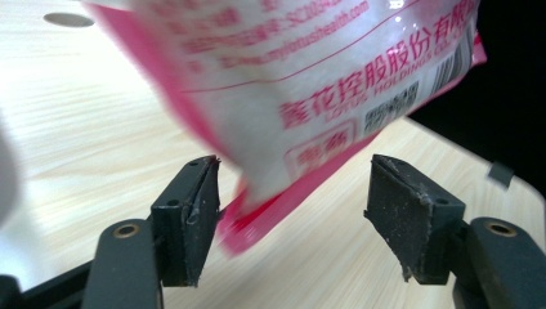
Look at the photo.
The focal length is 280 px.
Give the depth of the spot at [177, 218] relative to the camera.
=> Close to 6.9 cm.
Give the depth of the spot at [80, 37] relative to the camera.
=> Close to 30.8 cm.
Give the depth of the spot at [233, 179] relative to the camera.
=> Close to 19.5 cm.
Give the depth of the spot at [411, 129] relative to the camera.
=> Close to 34.8 cm.
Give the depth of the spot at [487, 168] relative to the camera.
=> Close to 31.8 cm.
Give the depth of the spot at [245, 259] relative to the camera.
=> Close to 15.0 cm.
